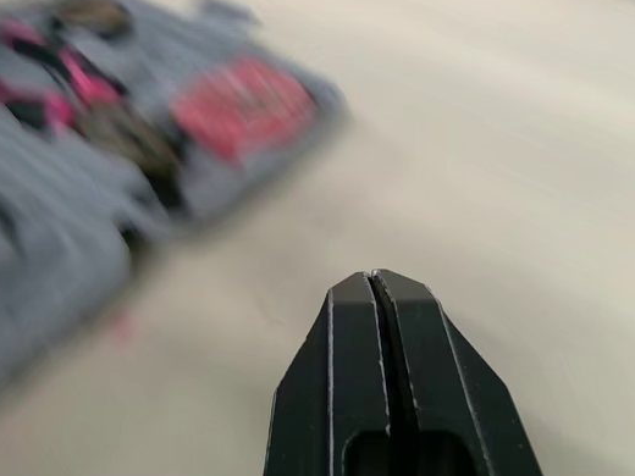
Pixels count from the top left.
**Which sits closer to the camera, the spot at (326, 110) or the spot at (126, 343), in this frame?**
The spot at (126, 343)

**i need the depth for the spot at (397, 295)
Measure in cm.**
Approx. 8 cm

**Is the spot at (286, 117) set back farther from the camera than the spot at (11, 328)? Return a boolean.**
True

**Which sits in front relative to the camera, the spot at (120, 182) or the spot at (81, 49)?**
The spot at (120, 182)

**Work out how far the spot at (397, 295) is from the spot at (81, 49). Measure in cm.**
Approx. 24 cm

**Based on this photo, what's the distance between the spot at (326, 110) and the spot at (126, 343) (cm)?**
Approx. 14 cm

